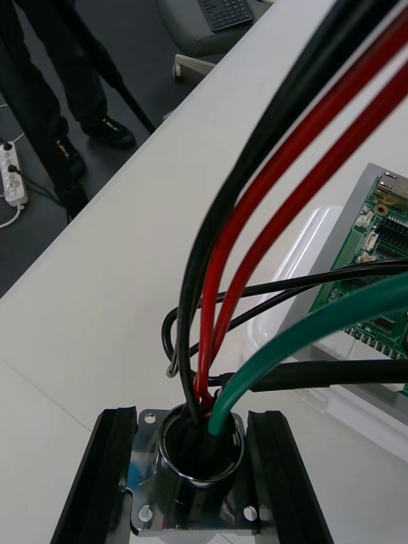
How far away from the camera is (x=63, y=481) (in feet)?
0.970

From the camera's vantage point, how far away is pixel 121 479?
0.072 metres

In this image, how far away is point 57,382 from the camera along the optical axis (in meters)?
0.333

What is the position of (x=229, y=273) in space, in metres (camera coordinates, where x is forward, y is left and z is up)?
(0.373, -0.032, -0.003)

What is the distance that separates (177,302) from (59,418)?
0.530 feet

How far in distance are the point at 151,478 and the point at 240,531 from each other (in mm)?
25

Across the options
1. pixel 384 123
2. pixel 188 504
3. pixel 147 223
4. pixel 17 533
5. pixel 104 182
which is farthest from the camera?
pixel 104 182

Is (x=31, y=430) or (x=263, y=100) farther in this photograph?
(x=263, y=100)

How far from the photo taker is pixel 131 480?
8.5 centimetres

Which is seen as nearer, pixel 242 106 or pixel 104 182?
pixel 242 106

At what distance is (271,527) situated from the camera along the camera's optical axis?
0.214 ft

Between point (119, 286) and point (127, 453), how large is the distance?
1.002 ft

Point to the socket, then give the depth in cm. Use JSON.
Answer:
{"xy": [200, 450], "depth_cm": 8.3}

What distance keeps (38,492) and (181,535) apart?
282 mm

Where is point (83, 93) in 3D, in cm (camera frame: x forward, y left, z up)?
(111.6, 39.6, 59.8)

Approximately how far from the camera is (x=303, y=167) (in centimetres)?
42.6

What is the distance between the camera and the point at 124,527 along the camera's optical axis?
7.3 centimetres

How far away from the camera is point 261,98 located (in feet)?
1.605
